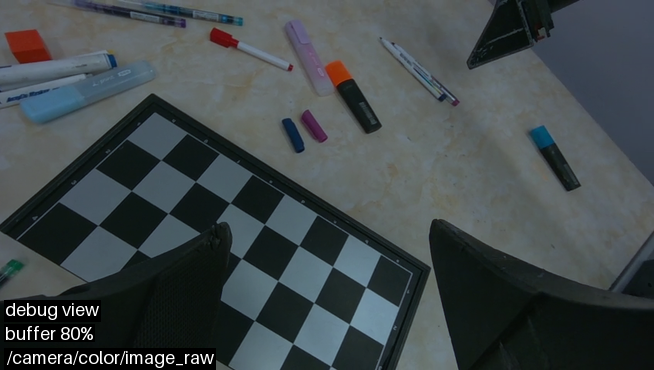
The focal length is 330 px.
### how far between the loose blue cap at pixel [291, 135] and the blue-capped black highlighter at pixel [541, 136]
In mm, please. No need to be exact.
about 384 mm

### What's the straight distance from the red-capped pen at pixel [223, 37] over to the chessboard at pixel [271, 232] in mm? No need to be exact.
about 258 mm

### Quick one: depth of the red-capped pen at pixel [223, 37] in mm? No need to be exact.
about 402 mm

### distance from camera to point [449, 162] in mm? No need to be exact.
about 441 mm

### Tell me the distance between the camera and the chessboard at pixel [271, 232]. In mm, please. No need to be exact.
about 293 mm

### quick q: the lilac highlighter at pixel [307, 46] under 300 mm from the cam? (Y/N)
N

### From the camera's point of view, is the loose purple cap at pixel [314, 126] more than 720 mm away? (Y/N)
N

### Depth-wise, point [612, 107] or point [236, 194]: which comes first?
point [236, 194]

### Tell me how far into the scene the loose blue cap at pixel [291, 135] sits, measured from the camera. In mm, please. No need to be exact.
about 375 mm

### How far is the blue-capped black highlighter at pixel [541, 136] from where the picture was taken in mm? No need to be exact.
about 500 mm

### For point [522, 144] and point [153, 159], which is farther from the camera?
point [522, 144]

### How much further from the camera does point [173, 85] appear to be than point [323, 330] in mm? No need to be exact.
about 93 mm

